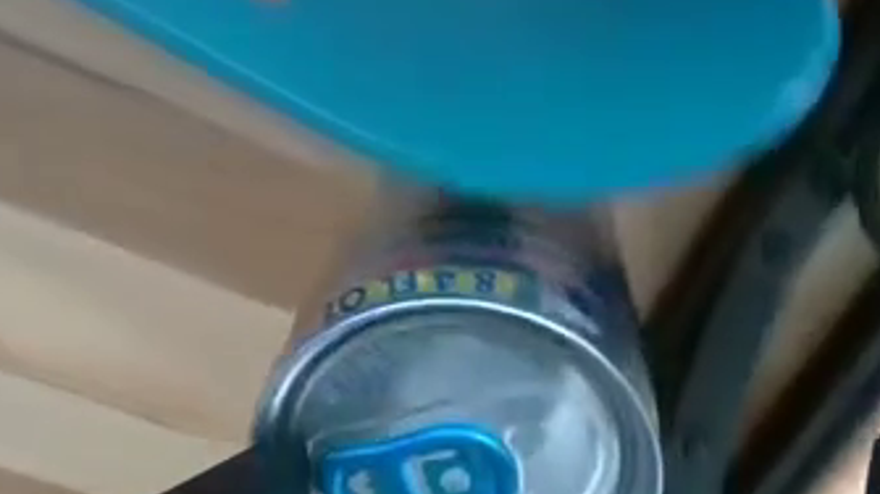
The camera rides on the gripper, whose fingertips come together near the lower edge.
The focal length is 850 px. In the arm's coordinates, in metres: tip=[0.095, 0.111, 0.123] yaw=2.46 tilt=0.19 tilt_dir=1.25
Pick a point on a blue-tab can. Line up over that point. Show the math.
Blue-tab can: at (458, 463)
Where the gripper would land: (598, 458)
Offset right in the picture ≈ -0.018 m
Offset up in the picture ≈ 0.003 m
Picture right, in the arm's axes = (cos(yaw), sin(yaw)) = (cos(2.46), sin(2.46)) = (-0.777, 0.630)
Picture up, in the arm's axes = (-sin(yaw), cos(yaw)) = (-0.630, -0.777)
Move = offset right × picture right + offset up × picture up = -0.018 × (-0.777, 0.630) + 0.003 × (-0.630, -0.777) = (0.012, -0.014) m
Target = tip + move = (0.095, 0.111) + (0.012, -0.014) = (0.107, 0.097) m
Distance to move = √(0.012² + (-0.014)²) = 0.018 m
Lined up already (within 0.02 m)? 0.018 < 0.02, so yes
